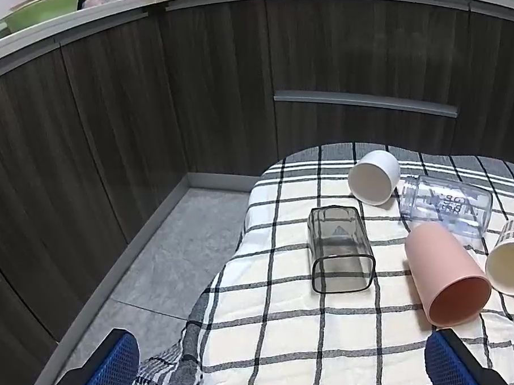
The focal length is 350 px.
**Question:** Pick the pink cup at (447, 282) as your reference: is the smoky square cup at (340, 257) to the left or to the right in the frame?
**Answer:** left

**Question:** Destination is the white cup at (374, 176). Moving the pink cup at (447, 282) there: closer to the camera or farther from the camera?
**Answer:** farther

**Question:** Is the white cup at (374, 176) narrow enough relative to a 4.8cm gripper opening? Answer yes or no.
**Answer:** No

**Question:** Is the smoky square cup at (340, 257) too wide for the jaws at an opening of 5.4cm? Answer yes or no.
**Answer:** Yes

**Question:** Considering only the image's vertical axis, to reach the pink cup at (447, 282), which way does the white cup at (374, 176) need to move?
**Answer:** down

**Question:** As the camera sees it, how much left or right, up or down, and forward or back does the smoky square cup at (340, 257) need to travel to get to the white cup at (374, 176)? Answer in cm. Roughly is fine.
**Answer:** right 6, up 11, forward 5

